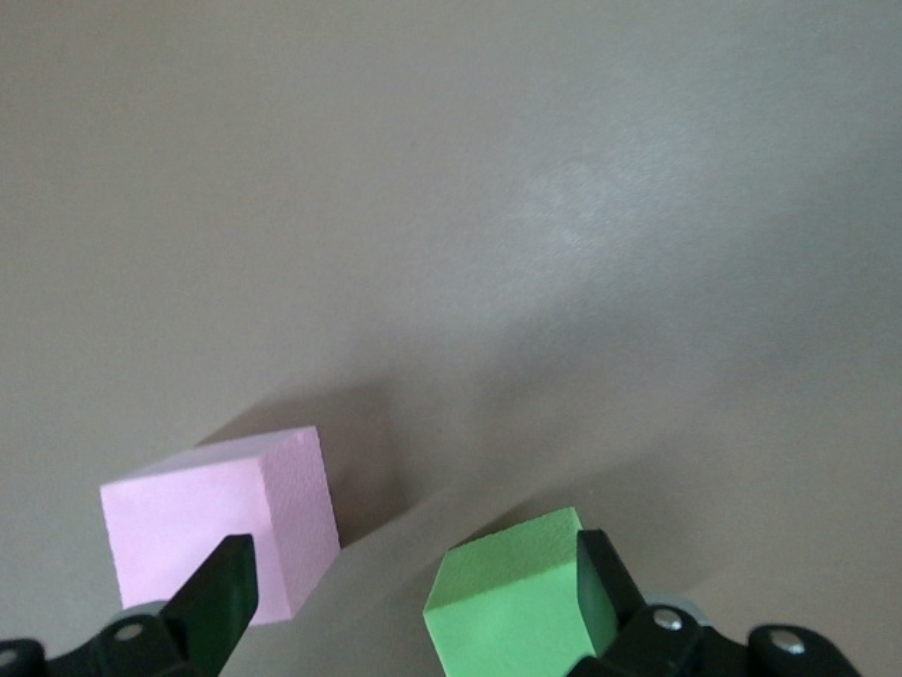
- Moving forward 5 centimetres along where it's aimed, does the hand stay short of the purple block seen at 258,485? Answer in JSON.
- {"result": false}
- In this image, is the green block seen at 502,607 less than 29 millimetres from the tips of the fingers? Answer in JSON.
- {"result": false}
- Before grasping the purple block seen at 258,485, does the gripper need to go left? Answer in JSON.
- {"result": true}
